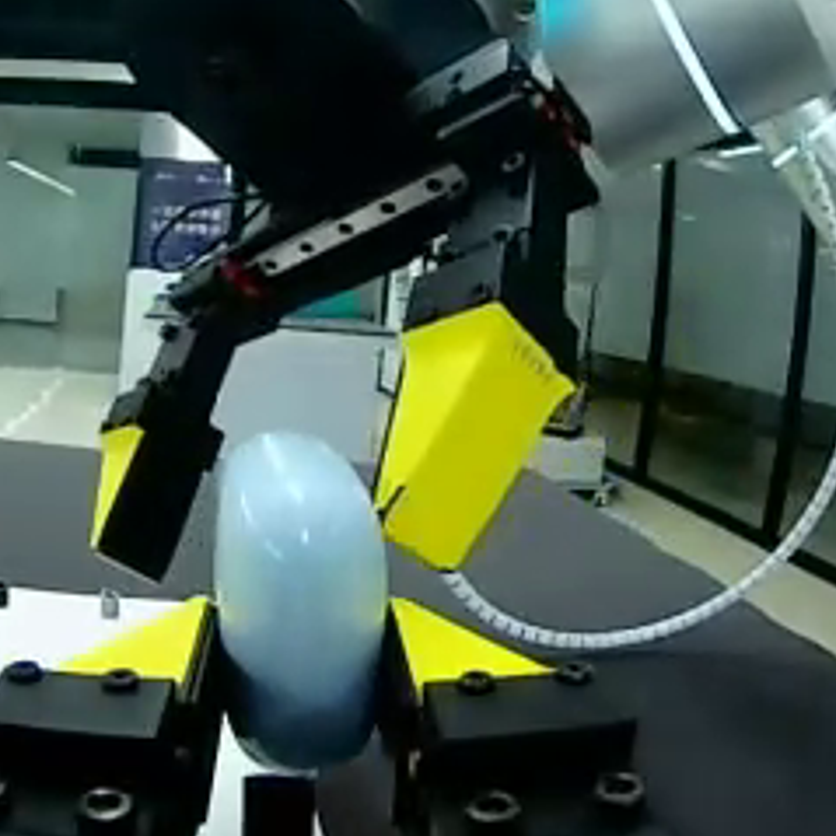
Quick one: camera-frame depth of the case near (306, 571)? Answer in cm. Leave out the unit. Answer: 9.8
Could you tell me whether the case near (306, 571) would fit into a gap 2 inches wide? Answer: yes
